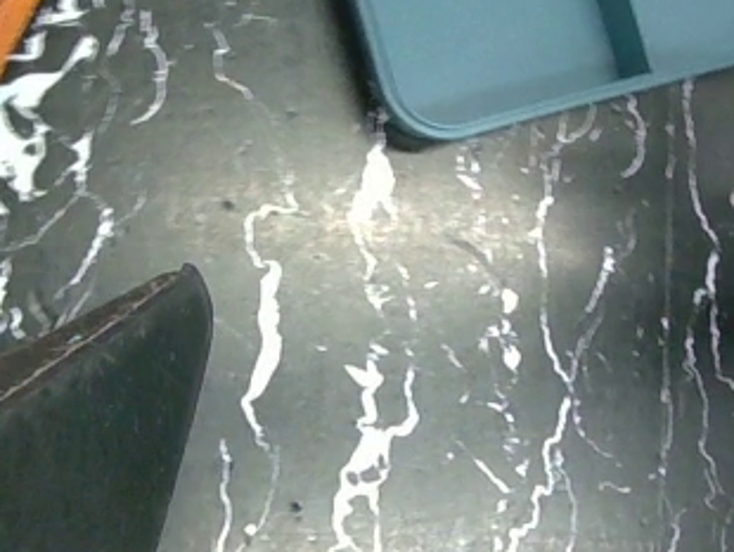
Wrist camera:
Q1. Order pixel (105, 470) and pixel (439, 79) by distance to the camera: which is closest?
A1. pixel (105, 470)

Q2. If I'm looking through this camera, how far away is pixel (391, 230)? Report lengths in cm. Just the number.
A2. 34.8

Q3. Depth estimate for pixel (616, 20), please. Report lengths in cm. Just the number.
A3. 35.7

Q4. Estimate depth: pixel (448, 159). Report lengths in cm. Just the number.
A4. 35.3

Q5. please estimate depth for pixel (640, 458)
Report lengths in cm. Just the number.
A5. 36.9

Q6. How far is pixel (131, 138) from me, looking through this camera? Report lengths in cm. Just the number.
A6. 32.9

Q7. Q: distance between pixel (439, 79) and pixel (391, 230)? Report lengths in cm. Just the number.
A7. 6.1

